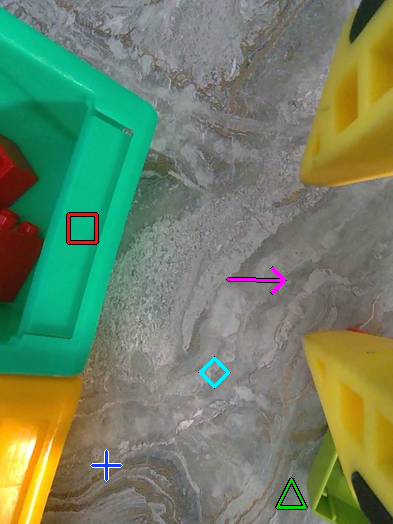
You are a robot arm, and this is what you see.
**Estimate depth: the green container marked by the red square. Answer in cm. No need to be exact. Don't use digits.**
thirteen centimetres

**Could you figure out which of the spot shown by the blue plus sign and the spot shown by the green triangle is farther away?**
the spot shown by the blue plus sign

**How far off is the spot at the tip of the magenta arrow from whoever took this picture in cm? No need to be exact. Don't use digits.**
fifteen centimetres

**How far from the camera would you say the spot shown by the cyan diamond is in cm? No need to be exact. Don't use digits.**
fifteen centimetres

